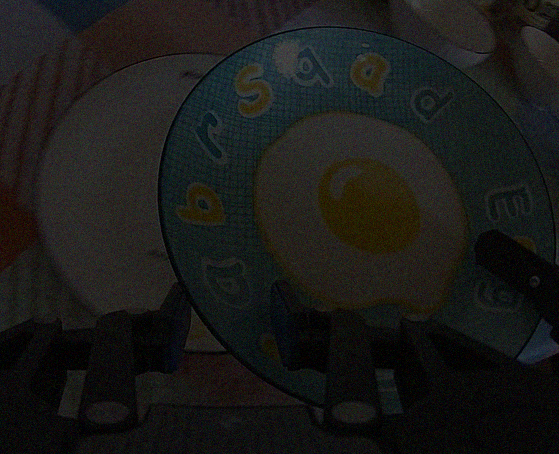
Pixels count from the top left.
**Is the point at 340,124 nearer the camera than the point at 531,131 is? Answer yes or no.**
Yes.

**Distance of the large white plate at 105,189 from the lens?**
23.0 centimetres or so.

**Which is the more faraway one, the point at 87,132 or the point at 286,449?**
I'd go with the point at 87,132.

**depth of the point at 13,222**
Close to 22.8 centimetres.

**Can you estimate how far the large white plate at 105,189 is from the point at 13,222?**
About 6.9 centimetres, straight-line.

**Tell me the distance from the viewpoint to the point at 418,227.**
Depth: 20.7 centimetres.

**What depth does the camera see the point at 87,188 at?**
Estimated at 22.4 centimetres.

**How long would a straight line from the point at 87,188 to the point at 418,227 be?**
~18.3 centimetres

